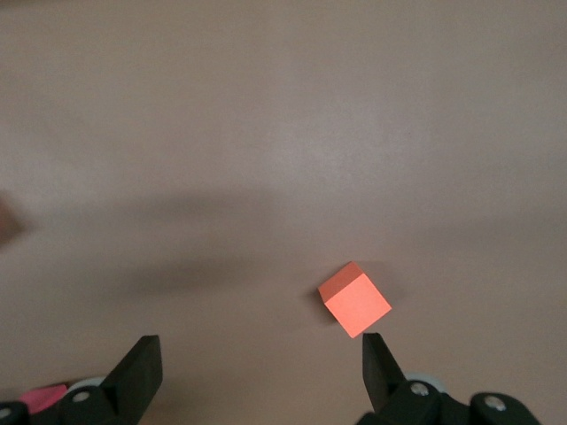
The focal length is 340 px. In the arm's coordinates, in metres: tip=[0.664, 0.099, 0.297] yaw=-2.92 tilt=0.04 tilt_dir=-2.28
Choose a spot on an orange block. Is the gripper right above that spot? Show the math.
Orange block: at (351, 297)
Going straight down, the gripper lands at: (268, 237)
Error right in the image: about 0.101 m
Error up in the image: about -0.066 m
Image right, in the arm's axes = (cos(yaw), sin(yaw)) = (cos(-2.92), sin(-2.92)) = (-0.976, -0.220)
Image up, in the arm's axes = (-sin(yaw), cos(yaw)) = (0.220, -0.976)
Move = error right * image right + error up * image up = 0.101 * (-0.976, -0.220) + (-0.066) * (0.220, -0.976) = (-0.113, 0.042) m
Goal = tip + move = (0.664, 0.099) + (-0.113, 0.042) = (0.551, 0.141) m
Distance to move = sqrt((-0.113)^2 + 0.042^2) = 0.121 m
Lined up (within 0.02 m)? 0.121 >= 0.02, so no
